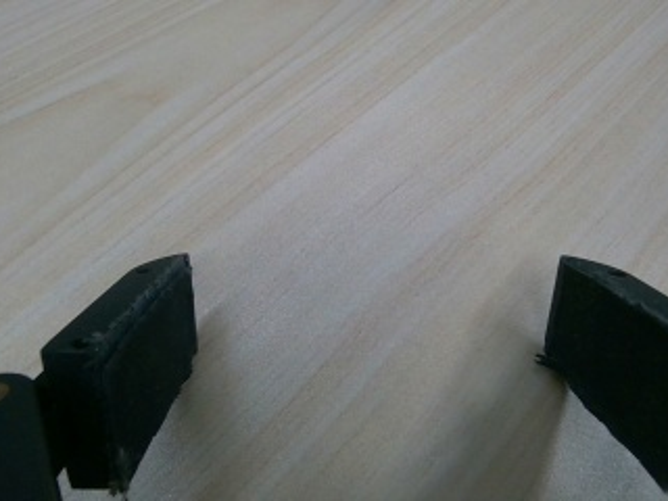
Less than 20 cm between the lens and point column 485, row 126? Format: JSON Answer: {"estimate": true}
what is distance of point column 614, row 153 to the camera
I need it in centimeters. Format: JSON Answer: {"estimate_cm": 13.6}
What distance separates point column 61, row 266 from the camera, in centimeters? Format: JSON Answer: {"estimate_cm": 11.9}
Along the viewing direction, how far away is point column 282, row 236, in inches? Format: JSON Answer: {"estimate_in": 4.8}
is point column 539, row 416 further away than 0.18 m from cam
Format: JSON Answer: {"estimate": false}
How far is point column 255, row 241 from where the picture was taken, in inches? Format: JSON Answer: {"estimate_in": 4.8}
